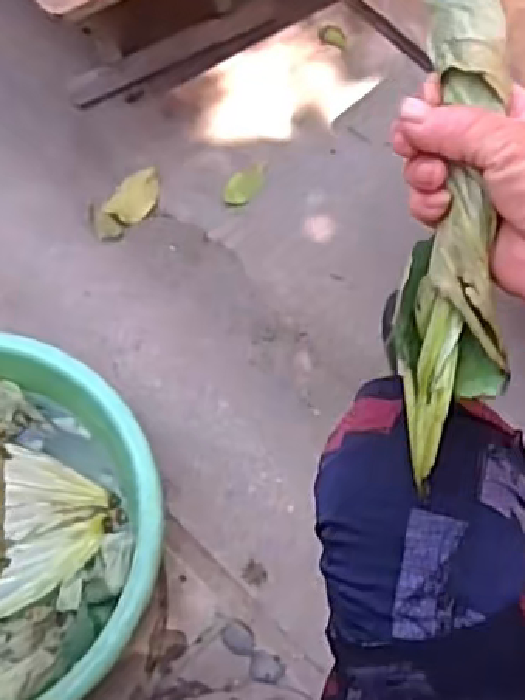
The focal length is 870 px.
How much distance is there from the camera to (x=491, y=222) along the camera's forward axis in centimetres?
39.4

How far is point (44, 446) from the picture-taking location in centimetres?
79.7

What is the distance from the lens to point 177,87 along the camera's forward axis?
3.687ft

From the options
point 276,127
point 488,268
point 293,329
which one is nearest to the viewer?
point 488,268

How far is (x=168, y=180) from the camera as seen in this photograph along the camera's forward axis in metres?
1.062

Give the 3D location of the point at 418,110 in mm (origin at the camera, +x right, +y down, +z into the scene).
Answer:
(70, -106, 389)

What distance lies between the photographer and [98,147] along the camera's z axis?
107.3 centimetres

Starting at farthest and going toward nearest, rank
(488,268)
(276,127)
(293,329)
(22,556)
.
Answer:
1. (276,127)
2. (293,329)
3. (22,556)
4. (488,268)

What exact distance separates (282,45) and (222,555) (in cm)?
68.1

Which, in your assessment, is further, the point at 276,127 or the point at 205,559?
the point at 276,127

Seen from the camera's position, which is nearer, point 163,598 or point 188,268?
point 163,598

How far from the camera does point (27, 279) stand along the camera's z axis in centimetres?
93.5

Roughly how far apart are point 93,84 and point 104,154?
104 mm

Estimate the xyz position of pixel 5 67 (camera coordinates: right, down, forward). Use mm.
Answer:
(-332, -366, 1174)

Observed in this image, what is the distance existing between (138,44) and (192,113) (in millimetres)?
112

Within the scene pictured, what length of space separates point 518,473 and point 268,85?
76.6 cm

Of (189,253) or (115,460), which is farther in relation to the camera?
(189,253)

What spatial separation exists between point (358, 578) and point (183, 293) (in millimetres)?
568

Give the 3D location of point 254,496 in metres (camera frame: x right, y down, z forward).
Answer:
(-0.007, 0.137, 0.815)

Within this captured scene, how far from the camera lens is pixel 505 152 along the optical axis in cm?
36.9

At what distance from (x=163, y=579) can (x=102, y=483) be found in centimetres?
10.8

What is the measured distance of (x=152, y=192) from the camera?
41.40 inches

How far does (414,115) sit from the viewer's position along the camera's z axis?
39.1cm
